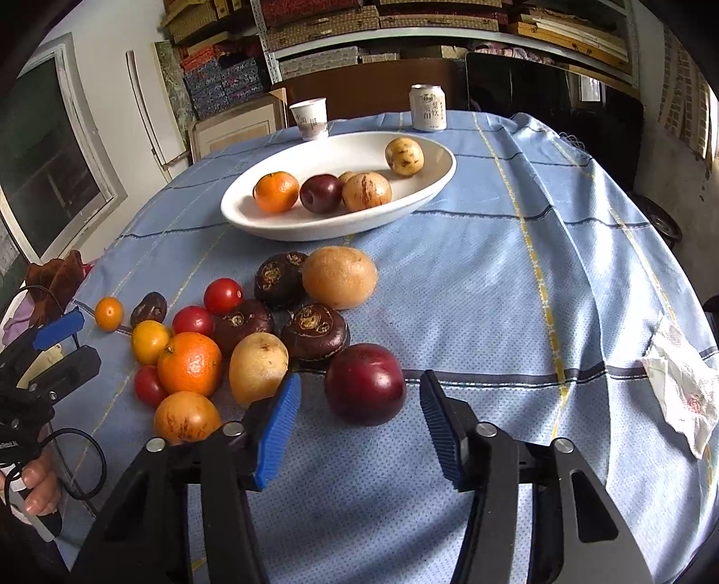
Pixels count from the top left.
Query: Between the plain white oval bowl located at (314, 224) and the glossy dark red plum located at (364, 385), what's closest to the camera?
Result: The glossy dark red plum
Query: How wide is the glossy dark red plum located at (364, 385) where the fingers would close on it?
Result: 0.037 meters
